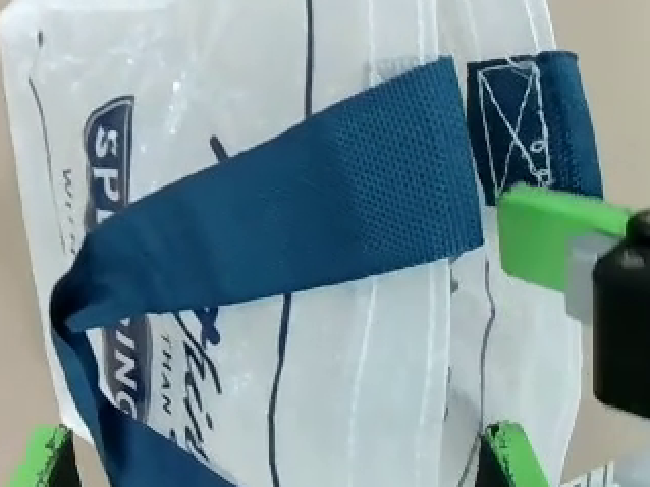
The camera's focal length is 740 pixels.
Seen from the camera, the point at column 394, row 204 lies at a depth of 13.5 cm.
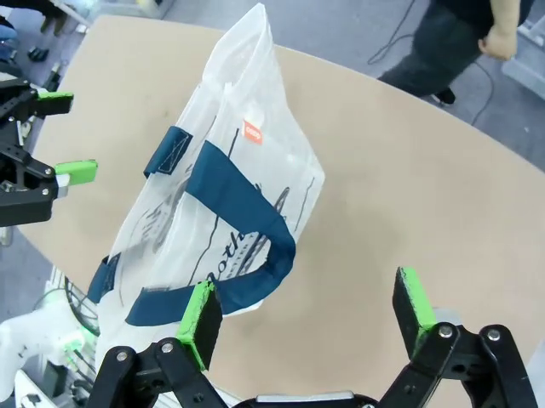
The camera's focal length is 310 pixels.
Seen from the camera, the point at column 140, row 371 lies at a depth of 8.4 cm.
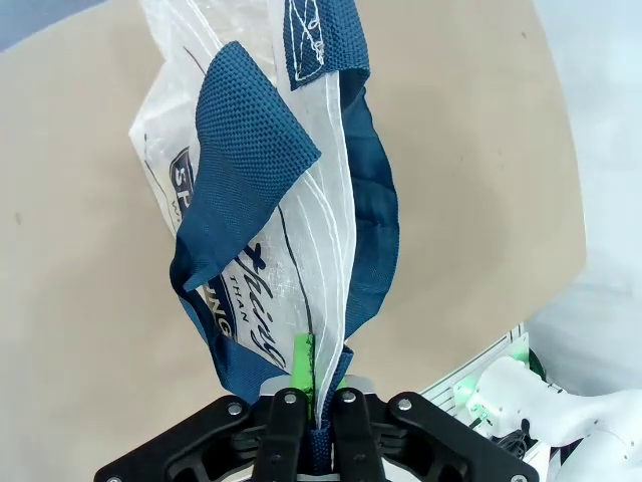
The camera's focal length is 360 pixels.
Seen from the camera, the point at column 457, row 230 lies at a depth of 45.9 cm.
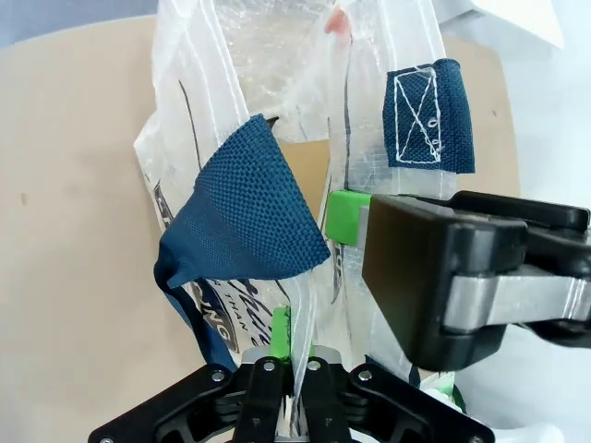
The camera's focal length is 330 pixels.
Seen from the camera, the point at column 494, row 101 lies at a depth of 53.3 cm.
